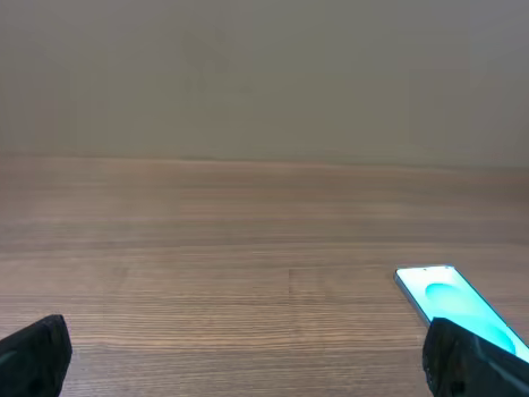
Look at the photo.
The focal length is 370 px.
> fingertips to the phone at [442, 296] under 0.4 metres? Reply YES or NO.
YES.
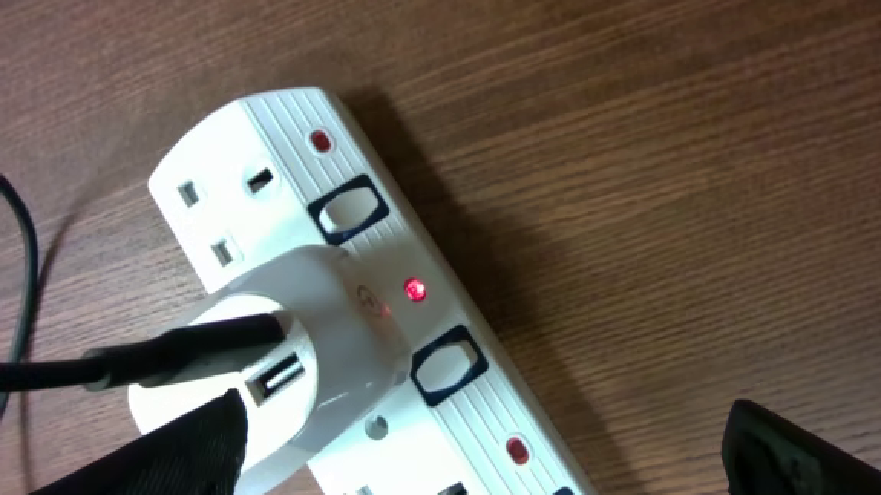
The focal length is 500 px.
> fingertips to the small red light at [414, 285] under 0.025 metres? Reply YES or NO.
NO.
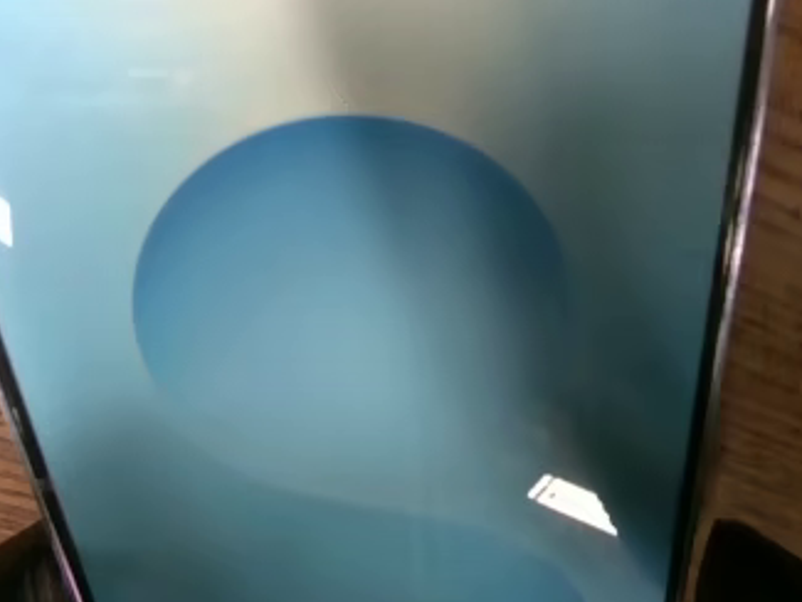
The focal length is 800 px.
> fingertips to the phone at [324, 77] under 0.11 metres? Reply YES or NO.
YES.
